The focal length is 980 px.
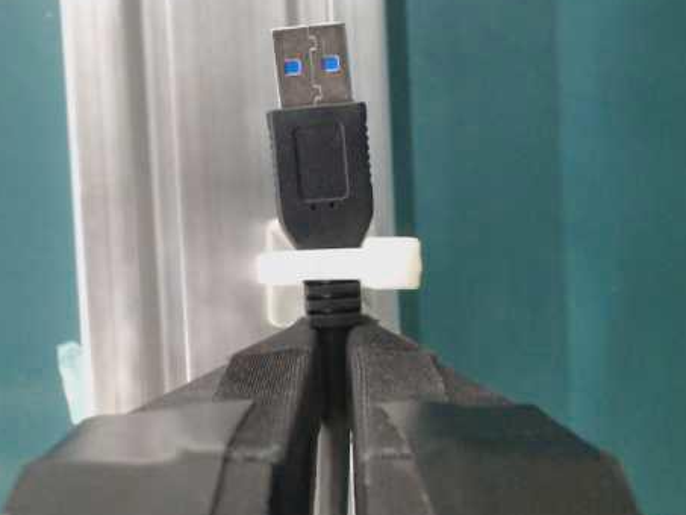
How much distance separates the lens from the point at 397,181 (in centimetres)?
21.6

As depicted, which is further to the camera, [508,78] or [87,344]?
[508,78]

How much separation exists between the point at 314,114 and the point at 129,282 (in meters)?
0.06

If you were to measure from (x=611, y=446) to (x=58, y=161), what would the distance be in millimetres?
137

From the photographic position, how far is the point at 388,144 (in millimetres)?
195

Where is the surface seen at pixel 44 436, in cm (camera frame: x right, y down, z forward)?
(-6.2, 3.8, 20.5)

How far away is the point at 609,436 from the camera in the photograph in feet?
0.73

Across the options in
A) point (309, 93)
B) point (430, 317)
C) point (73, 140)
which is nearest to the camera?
point (309, 93)

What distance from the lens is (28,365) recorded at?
20.4 cm

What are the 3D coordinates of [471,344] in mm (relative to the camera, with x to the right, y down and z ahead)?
(29, 19, 219)

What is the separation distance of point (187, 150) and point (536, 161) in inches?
3.17

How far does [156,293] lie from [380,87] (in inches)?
2.31

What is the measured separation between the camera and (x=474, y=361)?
0.720 feet

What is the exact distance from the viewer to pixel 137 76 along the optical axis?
0.18 metres

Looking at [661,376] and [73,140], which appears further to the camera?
[661,376]

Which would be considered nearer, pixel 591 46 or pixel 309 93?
pixel 309 93

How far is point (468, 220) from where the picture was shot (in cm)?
21.9

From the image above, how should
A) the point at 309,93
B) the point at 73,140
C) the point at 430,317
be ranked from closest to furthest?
the point at 309,93
the point at 73,140
the point at 430,317

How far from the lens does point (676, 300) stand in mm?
227

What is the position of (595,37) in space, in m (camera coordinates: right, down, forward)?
(0.057, -0.049, 0.224)

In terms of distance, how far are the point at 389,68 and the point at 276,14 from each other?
0.04 m

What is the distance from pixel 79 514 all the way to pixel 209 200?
0.12 meters

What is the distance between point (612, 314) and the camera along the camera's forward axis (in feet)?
0.74
